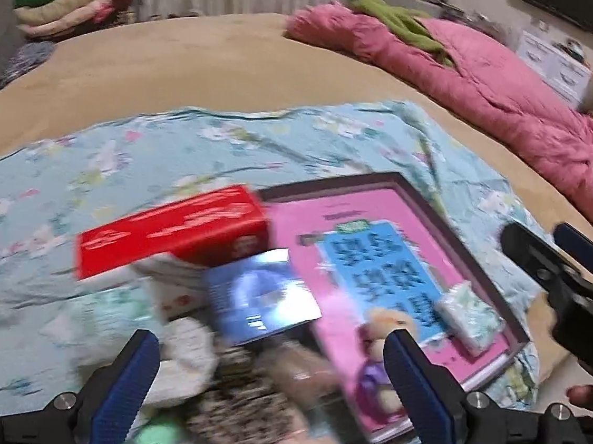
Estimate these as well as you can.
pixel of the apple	no apple visible
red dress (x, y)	red dress not found
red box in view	yes
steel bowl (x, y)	can't see any steel bowl
